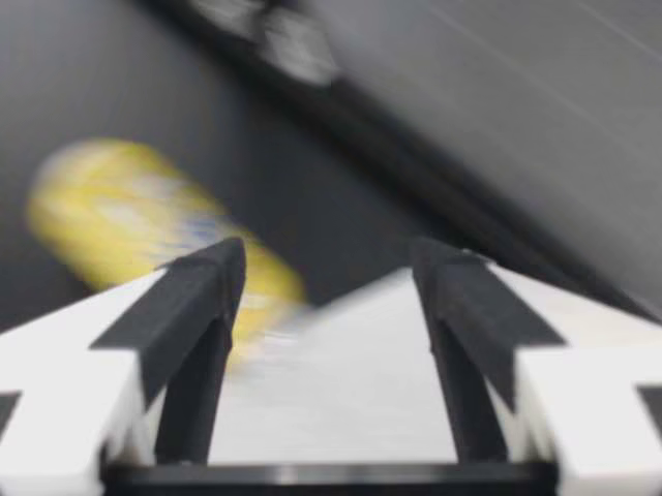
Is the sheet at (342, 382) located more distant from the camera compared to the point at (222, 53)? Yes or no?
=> no
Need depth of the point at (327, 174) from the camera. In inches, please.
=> 16.4 in
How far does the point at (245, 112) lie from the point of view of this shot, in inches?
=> 16.8 in
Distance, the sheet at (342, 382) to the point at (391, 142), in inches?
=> 6.5 in
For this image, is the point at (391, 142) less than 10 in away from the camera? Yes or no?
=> no
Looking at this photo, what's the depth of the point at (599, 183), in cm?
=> 45.6 cm
